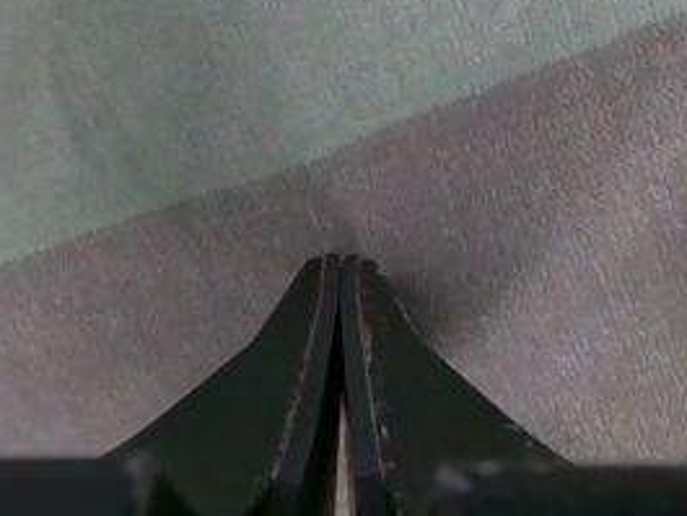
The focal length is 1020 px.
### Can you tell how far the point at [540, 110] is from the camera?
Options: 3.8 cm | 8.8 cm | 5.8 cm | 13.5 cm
13.5 cm

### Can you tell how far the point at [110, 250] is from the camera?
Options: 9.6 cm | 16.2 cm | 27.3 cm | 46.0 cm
16.2 cm

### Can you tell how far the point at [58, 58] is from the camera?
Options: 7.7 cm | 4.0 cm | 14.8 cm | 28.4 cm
14.8 cm

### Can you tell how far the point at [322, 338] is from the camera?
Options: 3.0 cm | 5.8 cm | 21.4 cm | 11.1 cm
11.1 cm

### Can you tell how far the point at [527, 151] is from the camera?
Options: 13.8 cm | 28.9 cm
13.8 cm

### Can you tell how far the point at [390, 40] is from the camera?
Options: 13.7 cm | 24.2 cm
13.7 cm

